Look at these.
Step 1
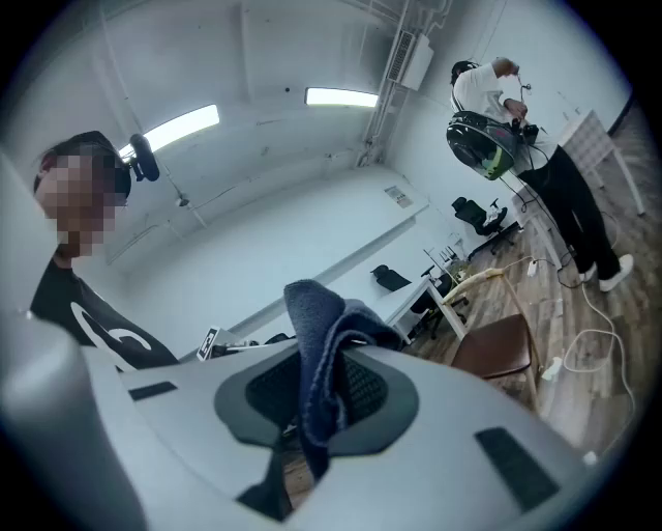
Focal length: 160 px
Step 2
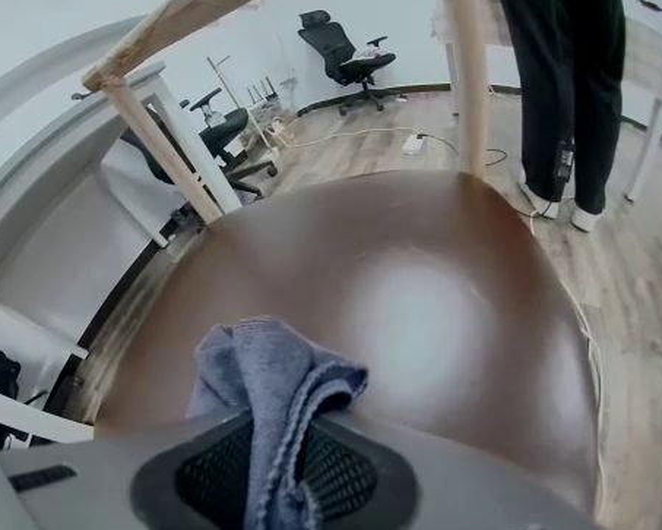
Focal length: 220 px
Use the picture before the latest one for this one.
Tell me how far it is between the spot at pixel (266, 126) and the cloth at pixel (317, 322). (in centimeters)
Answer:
249
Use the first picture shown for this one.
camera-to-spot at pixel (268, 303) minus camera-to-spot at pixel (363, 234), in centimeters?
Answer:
-57
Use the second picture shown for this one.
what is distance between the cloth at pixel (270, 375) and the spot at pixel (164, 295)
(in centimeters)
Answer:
21
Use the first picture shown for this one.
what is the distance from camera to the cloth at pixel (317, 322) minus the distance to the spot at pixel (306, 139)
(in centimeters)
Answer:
-198
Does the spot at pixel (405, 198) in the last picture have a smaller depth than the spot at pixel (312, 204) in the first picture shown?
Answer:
yep
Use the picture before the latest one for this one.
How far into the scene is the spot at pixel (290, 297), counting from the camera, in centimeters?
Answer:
10
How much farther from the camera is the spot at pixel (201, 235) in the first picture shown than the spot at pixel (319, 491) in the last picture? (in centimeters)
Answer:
185
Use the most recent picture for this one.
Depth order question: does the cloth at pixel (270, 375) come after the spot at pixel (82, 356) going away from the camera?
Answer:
nope
